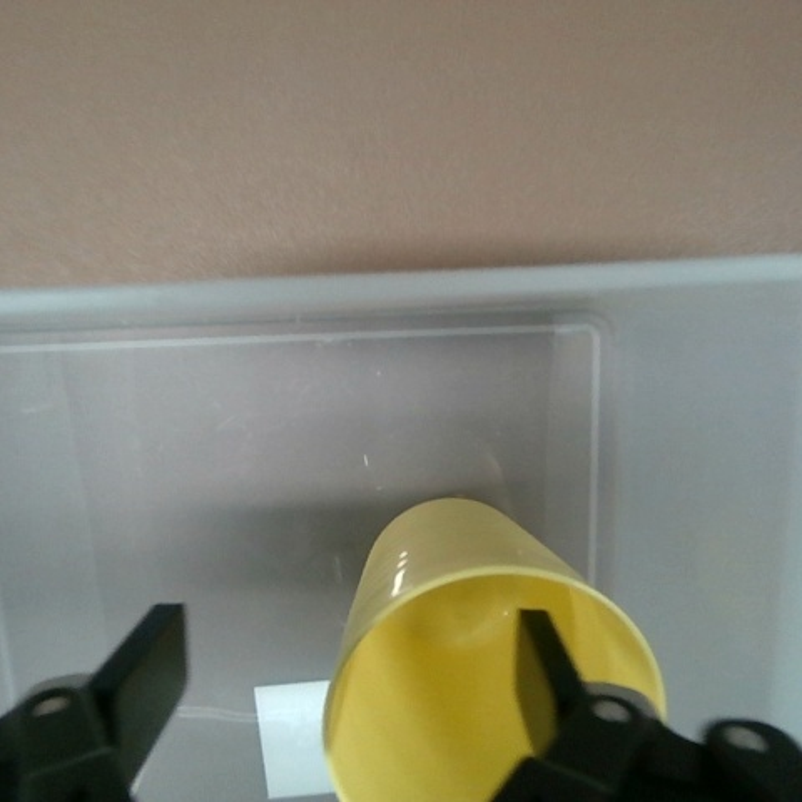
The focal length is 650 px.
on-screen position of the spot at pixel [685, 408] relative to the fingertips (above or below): above
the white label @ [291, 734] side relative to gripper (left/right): left
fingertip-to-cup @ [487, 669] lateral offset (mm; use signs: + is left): -41
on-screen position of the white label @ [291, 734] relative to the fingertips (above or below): below
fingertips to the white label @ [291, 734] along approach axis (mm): 64
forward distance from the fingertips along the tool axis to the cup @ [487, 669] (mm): 46
